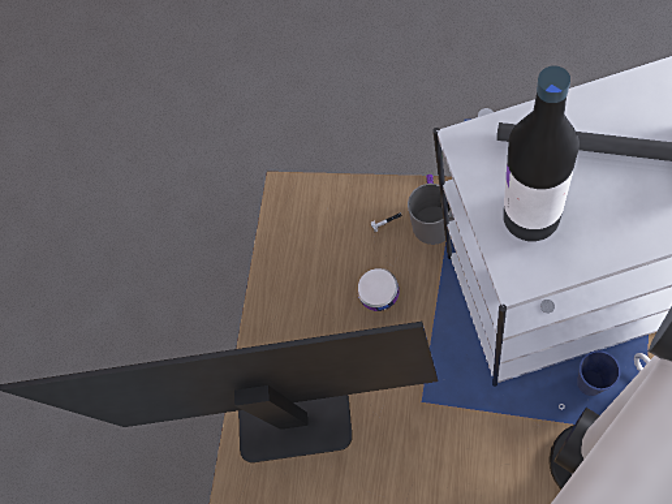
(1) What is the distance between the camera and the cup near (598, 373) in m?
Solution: 1.27
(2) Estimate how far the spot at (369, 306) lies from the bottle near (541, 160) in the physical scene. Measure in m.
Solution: 0.73
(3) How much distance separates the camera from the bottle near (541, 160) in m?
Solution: 0.71
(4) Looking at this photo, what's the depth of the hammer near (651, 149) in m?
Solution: 0.88
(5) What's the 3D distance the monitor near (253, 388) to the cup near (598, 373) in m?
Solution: 0.65
